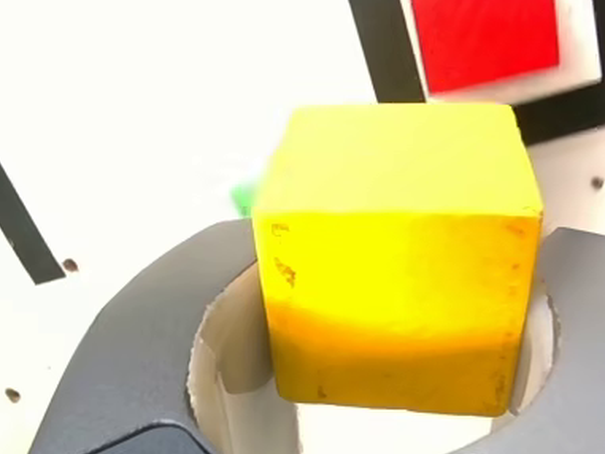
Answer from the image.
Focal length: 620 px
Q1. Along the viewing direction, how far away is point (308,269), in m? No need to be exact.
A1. 0.09 meters.

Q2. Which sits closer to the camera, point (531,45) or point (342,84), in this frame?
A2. Point (531,45) is nearer.

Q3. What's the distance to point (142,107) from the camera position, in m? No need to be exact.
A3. Around 0.26 meters.

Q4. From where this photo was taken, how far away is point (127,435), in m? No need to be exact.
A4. I'd estimate 0.07 meters.

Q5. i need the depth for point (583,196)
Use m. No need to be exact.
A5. 0.25 meters or so.

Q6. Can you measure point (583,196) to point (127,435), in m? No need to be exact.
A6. About 0.22 meters.

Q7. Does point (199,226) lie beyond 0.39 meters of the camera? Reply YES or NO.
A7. NO

